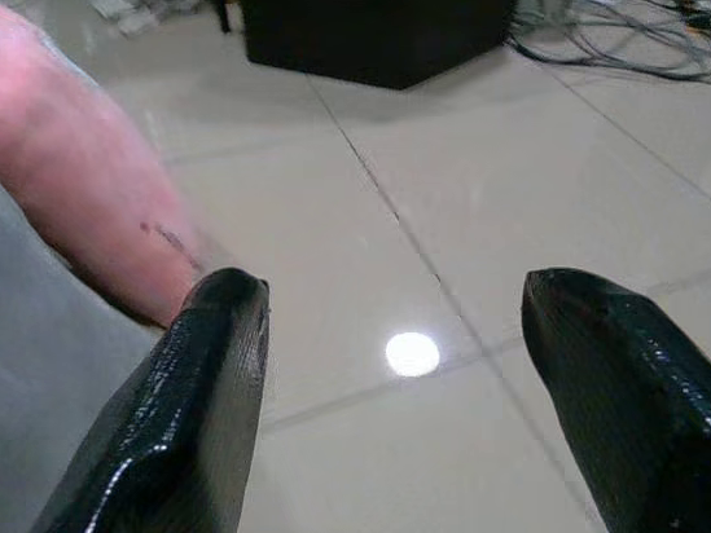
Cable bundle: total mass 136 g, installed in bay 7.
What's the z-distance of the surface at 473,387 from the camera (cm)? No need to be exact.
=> Roughly 66 cm from the viewpoint.
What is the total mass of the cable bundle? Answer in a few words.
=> 136 g
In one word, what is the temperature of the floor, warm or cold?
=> Unknown
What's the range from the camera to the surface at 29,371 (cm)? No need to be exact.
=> 37 cm, roughly.
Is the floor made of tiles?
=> Yes, the floor is covered in pale, shiny tiles.
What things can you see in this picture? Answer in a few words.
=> Gripper fingers, tiled floor, an arm or leg, a black object, cables
